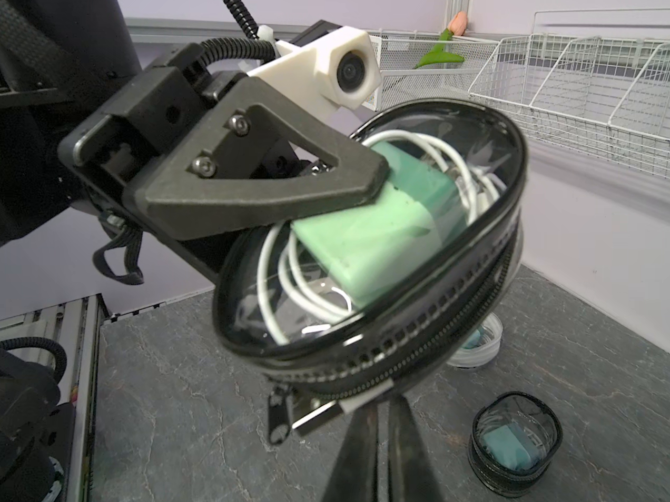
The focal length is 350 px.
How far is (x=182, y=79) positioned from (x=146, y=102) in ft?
0.055

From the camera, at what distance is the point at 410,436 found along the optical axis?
8.1 cm

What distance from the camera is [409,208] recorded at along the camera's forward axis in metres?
0.099

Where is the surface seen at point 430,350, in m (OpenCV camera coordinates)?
(0.024, 0.023, 0.088)

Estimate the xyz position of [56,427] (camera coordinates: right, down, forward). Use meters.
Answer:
(-0.307, 0.182, 0.457)

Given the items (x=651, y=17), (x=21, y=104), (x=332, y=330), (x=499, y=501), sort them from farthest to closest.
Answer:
(x=651, y=17), (x=499, y=501), (x=21, y=104), (x=332, y=330)

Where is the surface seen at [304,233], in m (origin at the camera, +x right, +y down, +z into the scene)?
(-0.009, -0.005, 0.110)

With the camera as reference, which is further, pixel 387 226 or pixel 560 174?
pixel 560 174

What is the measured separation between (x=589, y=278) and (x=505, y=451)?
384mm

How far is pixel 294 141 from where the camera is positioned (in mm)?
131

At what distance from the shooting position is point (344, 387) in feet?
0.286

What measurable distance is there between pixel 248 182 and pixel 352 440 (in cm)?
7.6

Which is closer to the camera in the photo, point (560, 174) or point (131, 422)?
point (131, 422)

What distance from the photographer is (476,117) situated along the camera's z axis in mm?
106

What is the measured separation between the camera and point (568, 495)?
35.8cm

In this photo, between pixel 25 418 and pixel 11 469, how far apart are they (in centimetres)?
5.0

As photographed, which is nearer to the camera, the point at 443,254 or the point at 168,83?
the point at 443,254

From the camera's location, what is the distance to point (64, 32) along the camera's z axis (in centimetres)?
15.6

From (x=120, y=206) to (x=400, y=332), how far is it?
4.31 inches

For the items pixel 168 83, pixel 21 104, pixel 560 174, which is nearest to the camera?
pixel 168 83

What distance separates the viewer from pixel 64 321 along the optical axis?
1.993 ft

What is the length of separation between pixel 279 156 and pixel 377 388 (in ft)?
0.306

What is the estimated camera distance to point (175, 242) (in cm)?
13.0
